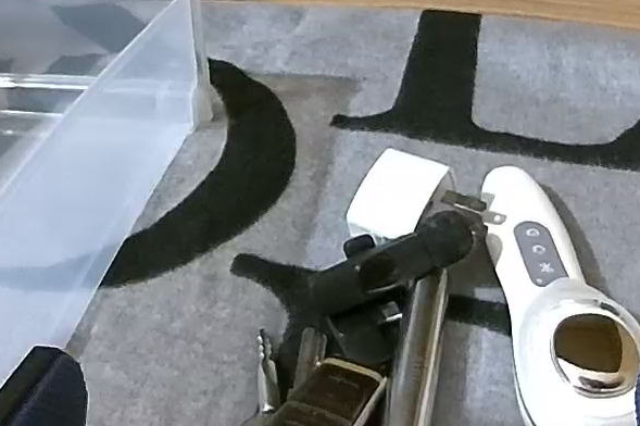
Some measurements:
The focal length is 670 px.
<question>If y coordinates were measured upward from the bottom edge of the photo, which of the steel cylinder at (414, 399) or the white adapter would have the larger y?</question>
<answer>the white adapter</answer>
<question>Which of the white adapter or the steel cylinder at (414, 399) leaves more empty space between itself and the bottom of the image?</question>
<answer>the white adapter</answer>
